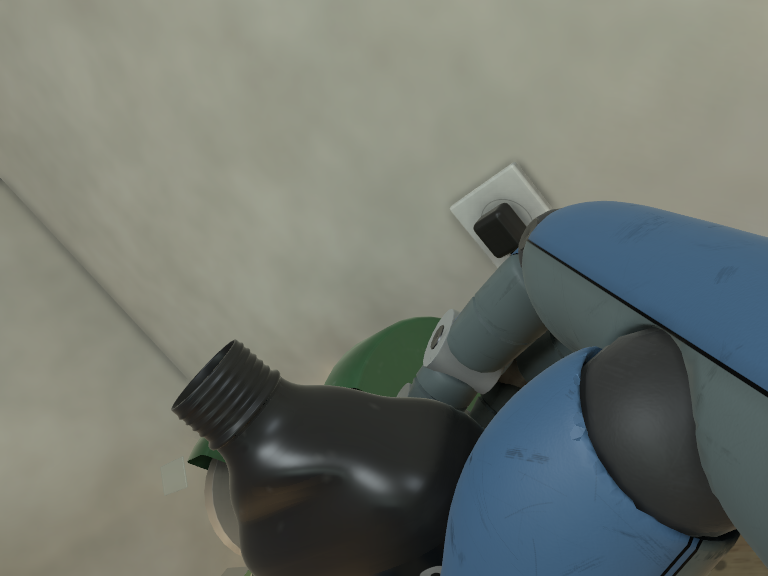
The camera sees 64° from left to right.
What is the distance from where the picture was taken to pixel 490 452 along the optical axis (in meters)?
0.126

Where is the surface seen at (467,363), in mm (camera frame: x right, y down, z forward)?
(33, 29, 240)

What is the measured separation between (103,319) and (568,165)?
0.855m

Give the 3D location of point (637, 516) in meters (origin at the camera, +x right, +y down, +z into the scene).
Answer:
(0.043, 0.039, 0.105)

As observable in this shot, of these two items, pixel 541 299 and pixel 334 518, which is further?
pixel 334 518

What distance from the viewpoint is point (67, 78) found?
2.600ft

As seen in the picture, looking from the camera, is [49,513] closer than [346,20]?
No

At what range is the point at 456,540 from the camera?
0.132 metres

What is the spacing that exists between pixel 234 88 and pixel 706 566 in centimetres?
63.8

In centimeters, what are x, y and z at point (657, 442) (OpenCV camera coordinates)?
(4.5, 2.6, 10.2)

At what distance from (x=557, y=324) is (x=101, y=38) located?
0.731 metres

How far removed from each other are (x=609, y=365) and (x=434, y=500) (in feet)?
0.312

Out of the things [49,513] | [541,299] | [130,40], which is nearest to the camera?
[541,299]

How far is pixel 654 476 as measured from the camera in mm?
103

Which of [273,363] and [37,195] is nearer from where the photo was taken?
[273,363]

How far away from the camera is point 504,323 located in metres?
0.216

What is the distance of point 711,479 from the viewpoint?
3.76 inches

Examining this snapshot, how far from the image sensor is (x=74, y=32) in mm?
734

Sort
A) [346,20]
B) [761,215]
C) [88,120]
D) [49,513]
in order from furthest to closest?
[49,513]
[88,120]
[346,20]
[761,215]

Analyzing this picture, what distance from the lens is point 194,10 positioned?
61.9 centimetres

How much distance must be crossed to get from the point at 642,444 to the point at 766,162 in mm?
410

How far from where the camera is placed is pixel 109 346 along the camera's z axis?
1049mm

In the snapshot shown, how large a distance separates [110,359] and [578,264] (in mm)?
1035
